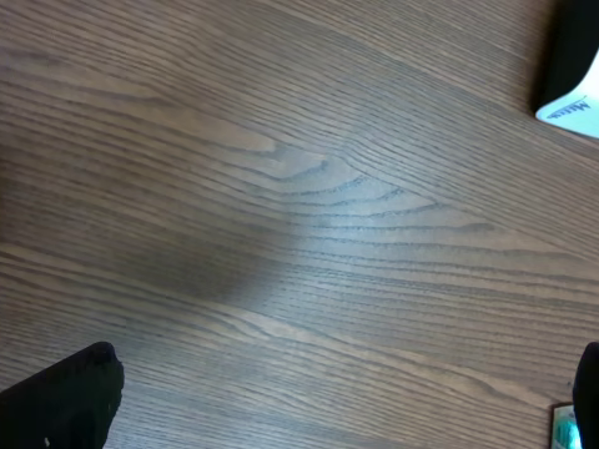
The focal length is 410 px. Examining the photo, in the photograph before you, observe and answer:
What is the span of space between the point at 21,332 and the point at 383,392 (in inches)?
10.20

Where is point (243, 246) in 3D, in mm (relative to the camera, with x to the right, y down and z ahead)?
(-39, 16, 293)

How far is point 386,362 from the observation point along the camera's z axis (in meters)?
0.313

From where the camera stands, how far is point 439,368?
1.050 feet

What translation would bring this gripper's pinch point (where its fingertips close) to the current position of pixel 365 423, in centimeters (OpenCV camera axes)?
(4.6, 12.3, 22.0)

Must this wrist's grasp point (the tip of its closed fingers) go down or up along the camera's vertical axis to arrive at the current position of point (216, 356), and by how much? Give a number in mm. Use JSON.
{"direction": "down", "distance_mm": 61}

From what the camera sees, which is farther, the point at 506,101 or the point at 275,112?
the point at 506,101

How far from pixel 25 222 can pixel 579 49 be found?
0.398 meters

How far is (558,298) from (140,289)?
0.335 m

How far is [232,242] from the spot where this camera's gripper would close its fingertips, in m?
0.205

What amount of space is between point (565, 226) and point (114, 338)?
364 mm

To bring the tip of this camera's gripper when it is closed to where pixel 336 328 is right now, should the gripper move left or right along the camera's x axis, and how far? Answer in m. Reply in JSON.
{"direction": "right", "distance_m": 0.022}

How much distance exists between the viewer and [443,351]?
1.049 feet

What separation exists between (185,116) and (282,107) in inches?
2.64

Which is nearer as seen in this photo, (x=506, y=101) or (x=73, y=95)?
(x=73, y=95)

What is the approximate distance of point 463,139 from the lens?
310mm

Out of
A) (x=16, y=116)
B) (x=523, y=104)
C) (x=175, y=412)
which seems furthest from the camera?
(x=523, y=104)

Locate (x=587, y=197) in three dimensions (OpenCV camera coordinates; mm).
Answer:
(247, -23, 328)

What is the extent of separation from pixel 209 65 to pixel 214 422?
25.4 cm

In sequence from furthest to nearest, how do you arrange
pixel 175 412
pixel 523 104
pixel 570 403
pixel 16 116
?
1. pixel 523 104
2. pixel 175 412
3. pixel 16 116
4. pixel 570 403

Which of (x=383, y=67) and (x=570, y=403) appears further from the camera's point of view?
(x=383, y=67)

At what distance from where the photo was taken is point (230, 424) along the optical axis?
300mm

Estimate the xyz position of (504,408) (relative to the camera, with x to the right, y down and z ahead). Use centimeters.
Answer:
(17.5, 15.7, 33.1)

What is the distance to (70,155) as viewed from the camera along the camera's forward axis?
10.80 inches

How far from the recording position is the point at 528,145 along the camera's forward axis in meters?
0.318

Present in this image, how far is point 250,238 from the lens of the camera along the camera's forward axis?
11.54 inches

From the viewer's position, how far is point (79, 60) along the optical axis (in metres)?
0.271
